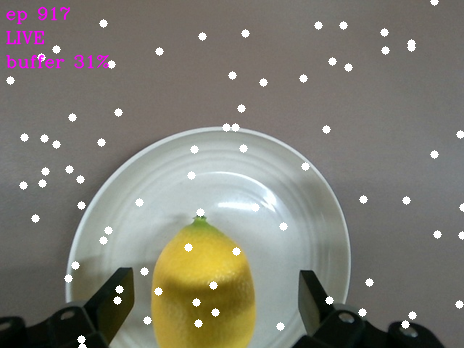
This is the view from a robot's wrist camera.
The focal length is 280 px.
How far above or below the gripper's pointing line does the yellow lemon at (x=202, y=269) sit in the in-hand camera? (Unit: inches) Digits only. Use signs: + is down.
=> -0.5
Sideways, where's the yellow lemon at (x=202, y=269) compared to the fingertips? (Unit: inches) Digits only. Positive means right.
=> -0.3
